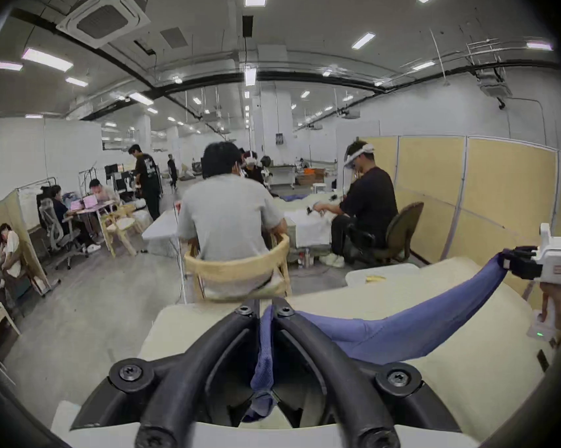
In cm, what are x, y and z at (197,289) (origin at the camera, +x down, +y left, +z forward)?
(36.7, 44.8, 92.0)

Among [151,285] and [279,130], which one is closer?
[151,285]

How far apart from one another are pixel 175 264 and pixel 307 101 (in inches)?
298.75

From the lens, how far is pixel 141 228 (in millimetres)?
2535

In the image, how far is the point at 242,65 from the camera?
4330 millimetres

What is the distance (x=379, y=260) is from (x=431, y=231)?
77.8 centimetres

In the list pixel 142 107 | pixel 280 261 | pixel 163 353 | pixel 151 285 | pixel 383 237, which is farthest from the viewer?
pixel 142 107

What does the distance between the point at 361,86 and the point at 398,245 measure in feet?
21.05

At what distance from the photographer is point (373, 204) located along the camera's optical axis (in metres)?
1.28

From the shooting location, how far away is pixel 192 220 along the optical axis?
32.39 inches

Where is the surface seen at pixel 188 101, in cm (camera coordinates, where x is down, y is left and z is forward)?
(-485.9, 359.6, 578.0)

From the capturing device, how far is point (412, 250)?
6.162 ft

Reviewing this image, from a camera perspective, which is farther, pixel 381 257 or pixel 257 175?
pixel 257 175

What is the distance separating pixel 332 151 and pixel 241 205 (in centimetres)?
724.4

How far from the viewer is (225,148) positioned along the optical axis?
0.91 m

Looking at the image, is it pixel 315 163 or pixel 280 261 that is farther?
pixel 315 163

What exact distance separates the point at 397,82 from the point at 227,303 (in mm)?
8655

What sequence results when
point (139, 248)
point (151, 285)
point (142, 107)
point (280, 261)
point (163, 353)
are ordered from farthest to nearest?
point (142, 107) > point (139, 248) > point (151, 285) > point (280, 261) > point (163, 353)

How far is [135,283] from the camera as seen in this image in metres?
1.56

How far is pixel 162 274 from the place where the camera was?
1.76 meters

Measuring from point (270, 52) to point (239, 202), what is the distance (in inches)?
265.21

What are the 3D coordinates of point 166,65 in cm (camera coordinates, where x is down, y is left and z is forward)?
(-507.7, 356.4, 376.2)

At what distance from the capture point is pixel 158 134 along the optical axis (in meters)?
6.07
